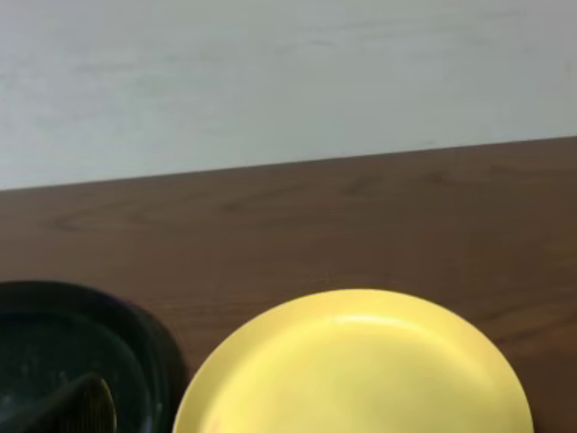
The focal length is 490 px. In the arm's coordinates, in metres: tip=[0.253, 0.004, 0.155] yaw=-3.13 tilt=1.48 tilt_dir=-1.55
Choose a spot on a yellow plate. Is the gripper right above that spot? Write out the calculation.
Yellow plate: at (353, 395)
Where the gripper would land: below the picture
Offset right in the picture ≈ -0.008 m
Offset up in the picture ≈ 0.142 m
Picture right, in the arm's axes = (cos(yaw), sin(yaw)) = (cos(-3.13), sin(-3.13)) = (-1.000, -0.012)
Picture up, in the arm's axes = (-sin(yaw), cos(yaw)) = (0.012, -1.000)
Move = offset right · picture right + offset up · picture up = -0.008 · (-1.000, -0.012) + 0.142 · (0.012, -1.000) = (0.010, -0.142) m
Target = tip + move = (0.253, 0.004) + (0.010, -0.142) = (0.263, -0.138) m
Length of the move = √(0.010² + (-0.142)²) = 0.142 m
Lined up (within 0.02 m)? 0.142 ≥ 0.02, so no
